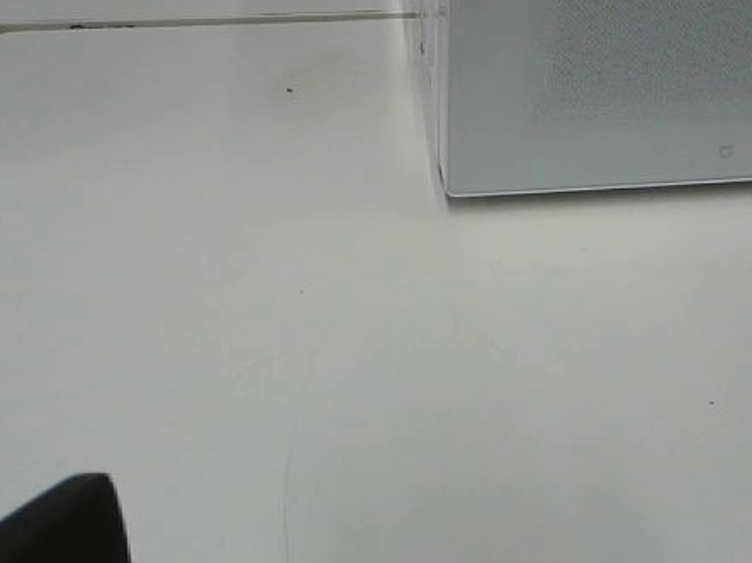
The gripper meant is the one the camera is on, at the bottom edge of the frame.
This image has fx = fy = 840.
What's the z-distance of the microwave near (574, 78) from the camera? [meters] Answer: Approximately 0.494 m
How far do I shift left or right to line up with the microwave? [meters] Answer: Right: 0.073 m
